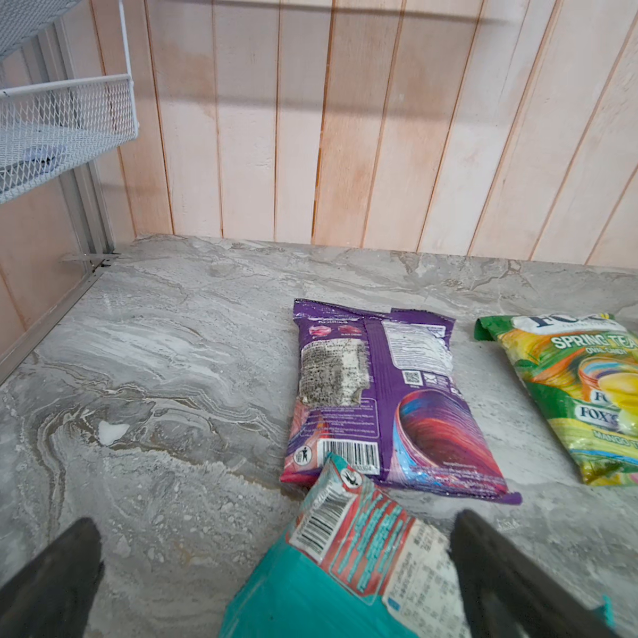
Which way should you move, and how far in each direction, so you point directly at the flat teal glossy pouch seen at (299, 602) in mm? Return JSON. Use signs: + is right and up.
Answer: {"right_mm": 10, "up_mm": -73}
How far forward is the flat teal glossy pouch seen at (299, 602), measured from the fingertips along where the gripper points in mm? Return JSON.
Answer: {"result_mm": 21}
